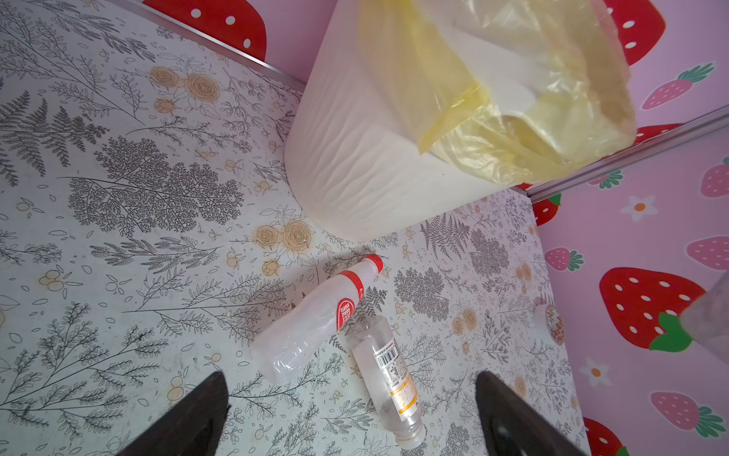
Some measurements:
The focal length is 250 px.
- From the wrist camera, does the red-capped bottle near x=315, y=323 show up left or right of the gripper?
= left
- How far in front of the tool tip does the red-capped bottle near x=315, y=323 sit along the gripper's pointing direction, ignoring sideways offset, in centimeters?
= 14.9
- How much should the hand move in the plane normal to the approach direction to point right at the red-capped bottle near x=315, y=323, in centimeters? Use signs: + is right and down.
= [-3.9, 11.2]
